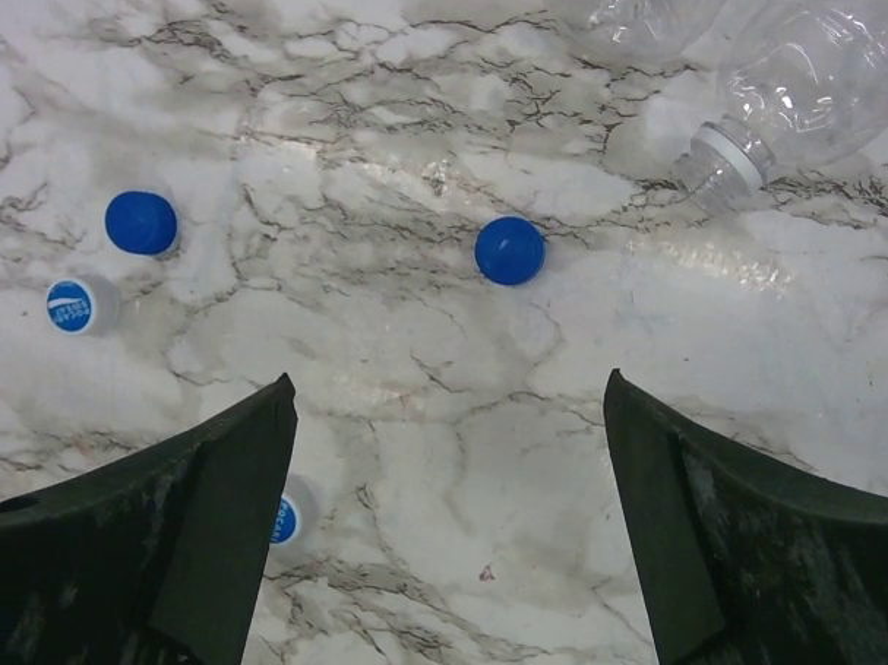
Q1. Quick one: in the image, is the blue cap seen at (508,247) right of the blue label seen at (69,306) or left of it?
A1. Right

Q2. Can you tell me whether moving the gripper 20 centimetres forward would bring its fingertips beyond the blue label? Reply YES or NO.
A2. YES

